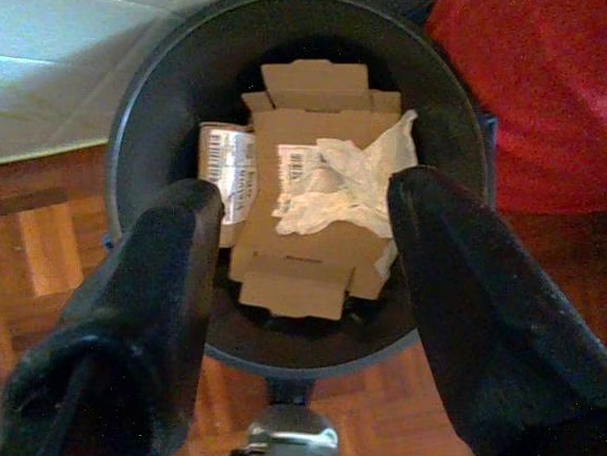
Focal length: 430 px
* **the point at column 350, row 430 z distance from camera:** 24 in.
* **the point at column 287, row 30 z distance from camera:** 13 in.
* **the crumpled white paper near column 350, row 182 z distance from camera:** 17 in.
